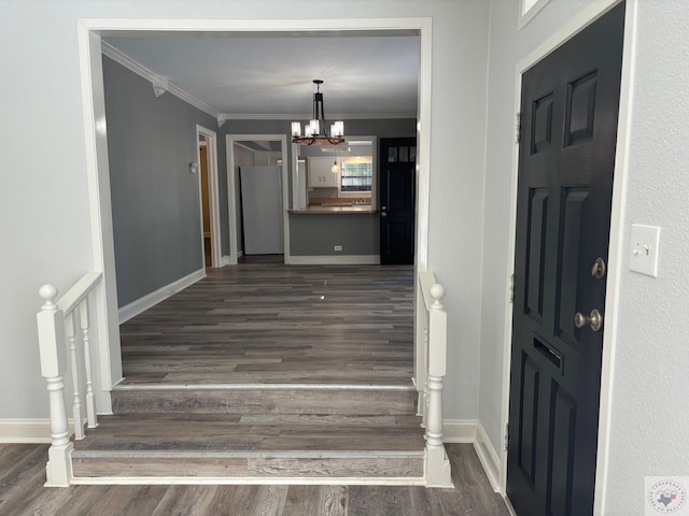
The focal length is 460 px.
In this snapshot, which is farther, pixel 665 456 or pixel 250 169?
pixel 250 169

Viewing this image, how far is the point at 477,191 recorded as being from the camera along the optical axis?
2566 mm

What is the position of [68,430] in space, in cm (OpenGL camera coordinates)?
(-148, -92, -247)

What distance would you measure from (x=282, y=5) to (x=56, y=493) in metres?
2.75

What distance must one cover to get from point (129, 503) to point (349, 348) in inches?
65.2

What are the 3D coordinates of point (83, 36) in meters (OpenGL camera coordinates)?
(-1.40, 1.19, -2.48)

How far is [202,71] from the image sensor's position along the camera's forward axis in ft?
15.6

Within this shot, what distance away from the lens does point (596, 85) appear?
1355 mm

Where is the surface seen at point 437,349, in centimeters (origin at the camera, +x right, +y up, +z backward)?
(44, -43, -217)

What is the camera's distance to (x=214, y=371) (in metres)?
2.96

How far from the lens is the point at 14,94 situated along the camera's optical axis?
2.51 m

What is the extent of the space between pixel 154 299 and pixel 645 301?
4.66 m

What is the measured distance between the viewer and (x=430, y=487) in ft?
7.51

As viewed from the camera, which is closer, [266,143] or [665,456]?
[665,456]

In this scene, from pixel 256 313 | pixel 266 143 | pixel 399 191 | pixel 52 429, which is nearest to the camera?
pixel 52 429

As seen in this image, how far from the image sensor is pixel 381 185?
7289mm

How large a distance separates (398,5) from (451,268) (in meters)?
1.45

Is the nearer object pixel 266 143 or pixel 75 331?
pixel 75 331

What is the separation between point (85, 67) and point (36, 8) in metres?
0.39

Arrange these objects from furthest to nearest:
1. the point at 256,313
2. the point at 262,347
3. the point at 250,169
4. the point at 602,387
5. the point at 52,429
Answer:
the point at 250,169, the point at 256,313, the point at 262,347, the point at 52,429, the point at 602,387

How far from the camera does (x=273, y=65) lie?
14.9 ft

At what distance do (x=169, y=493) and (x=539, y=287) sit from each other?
197cm

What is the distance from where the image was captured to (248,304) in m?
4.78
